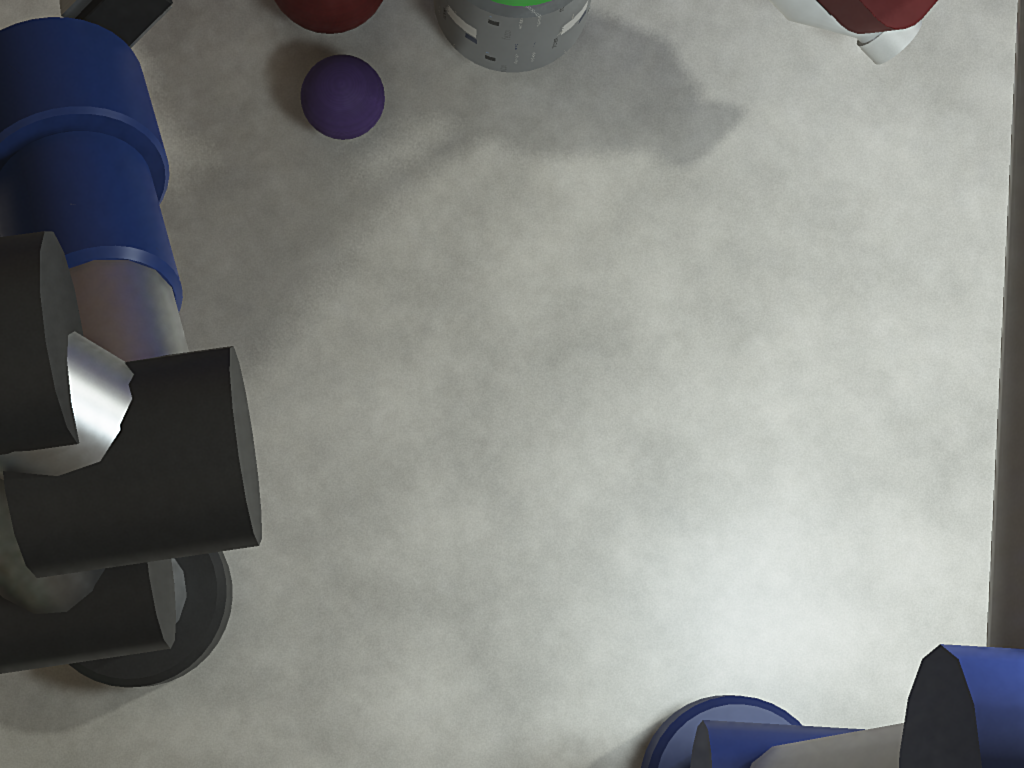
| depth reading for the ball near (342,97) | 89 cm |
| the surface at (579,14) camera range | 89 cm |
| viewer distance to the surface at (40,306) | 53 cm |
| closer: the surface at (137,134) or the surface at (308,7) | the surface at (137,134) |
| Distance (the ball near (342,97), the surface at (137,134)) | 23 cm |
